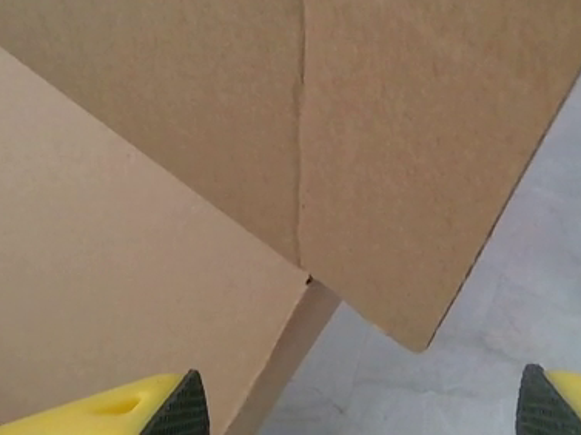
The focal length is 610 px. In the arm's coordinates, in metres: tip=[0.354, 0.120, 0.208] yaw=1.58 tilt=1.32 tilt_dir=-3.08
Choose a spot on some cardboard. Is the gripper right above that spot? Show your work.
Cardboard: at (43, 261)
Spot straight below the gripper: below the picture
Offset right in the picture ~ -0.165 m
Offset up in the picture ~ 0.134 m
Picture right, in the arm's axes = (cos(yaw), sin(yaw)) = (cos(1.58), sin(1.58)) = (-0.009, 1.000)
Picture up, in the arm's axes = (-sin(yaw), cos(yaw)) = (-1.000, -0.009)
Move = offset right * picture right + offset up * picture up = -0.165 * (-0.009, 1.000) + 0.134 * (-1.000, -0.009) = (-0.133, -0.166) m
Goal = tip + move = (0.354, 0.120) + (-0.133, -0.166) = (0.221, -0.046) m
Distance to move = sqrt((-0.133)**2 + (-0.166)**2) = 0.213 m
Lined up (within 0.02 m)? 0.213 >= 0.02, so no
